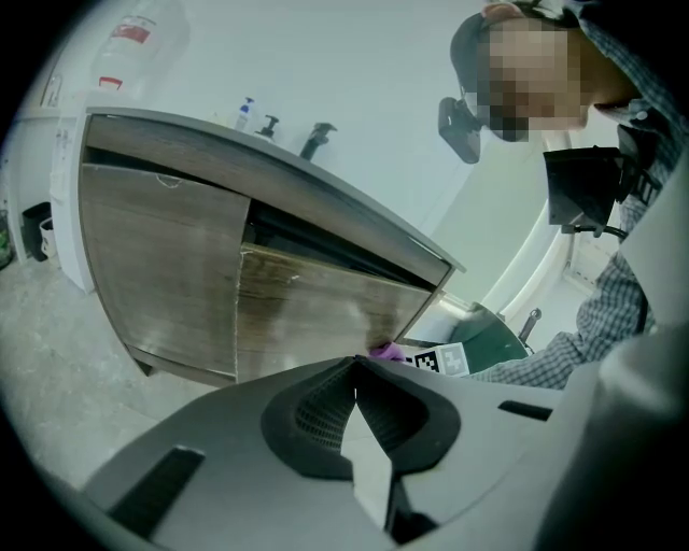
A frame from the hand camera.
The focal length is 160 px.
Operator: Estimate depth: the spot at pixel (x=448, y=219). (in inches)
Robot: 37.8 inches
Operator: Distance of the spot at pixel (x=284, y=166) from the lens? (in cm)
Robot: 16.2 centimetres
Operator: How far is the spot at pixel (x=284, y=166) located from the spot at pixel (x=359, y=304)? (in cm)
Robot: 23.2 centimetres
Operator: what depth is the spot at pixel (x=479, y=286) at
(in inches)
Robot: 59.0 inches
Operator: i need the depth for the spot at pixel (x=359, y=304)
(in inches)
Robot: 11.0 inches
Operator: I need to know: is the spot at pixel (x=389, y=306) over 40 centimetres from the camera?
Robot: no
